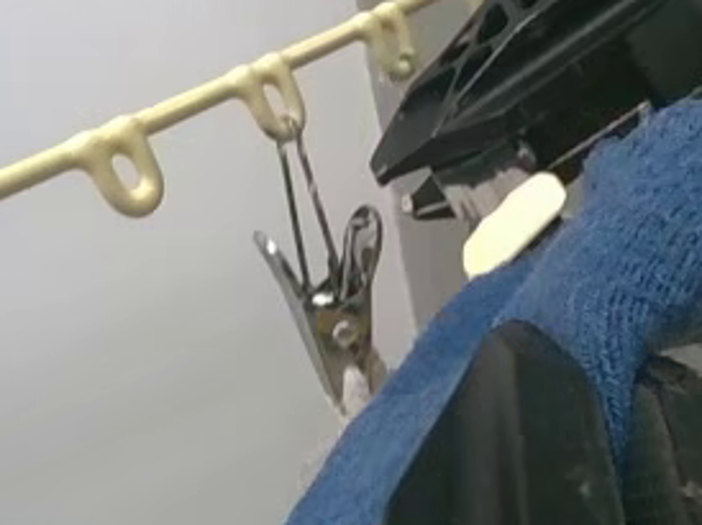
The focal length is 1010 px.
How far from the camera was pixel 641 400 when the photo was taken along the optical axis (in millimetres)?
81

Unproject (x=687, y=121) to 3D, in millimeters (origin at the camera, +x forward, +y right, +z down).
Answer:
(103, 35, -15)

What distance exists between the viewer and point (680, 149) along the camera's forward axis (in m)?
0.100

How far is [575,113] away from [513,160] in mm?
12

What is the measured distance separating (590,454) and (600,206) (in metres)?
0.039

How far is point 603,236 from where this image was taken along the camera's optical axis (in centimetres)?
9.6

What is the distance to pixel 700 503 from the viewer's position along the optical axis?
0.067 meters

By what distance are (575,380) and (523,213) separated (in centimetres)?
8.0

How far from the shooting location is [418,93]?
175mm

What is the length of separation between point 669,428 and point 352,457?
0.156 feet

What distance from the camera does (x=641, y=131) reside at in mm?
108

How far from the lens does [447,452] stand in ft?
0.242

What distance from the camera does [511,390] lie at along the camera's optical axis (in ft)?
0.247

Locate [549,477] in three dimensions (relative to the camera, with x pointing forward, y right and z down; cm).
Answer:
(6.6, 1.3, 1.4)
